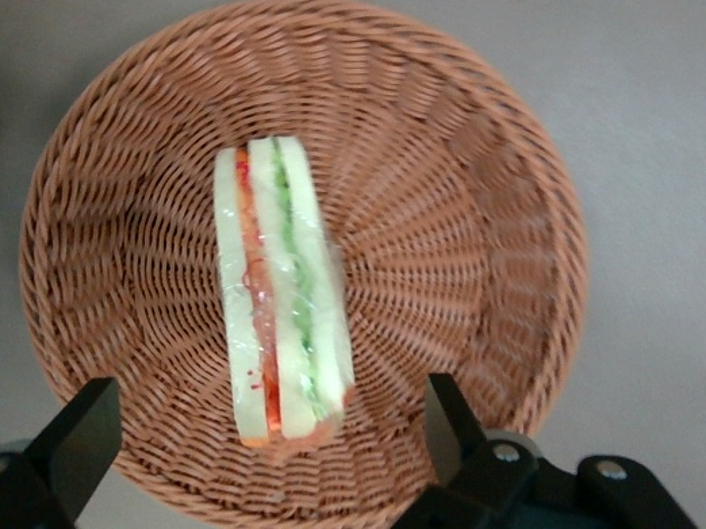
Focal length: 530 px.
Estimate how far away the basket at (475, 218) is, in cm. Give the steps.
Physical span ≈ 27.5 cm
Opposite edges: (153, 35), (430, 465)
Apparent span = √((430 − 153)² + (465 − 35)²) = 511 px
Depth = focal length × physical span ÷ apparent span = 530 × 27.5 ÷ 511 = 28.5 cm
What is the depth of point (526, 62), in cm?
29.9
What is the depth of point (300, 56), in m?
0.269
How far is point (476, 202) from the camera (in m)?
0.302
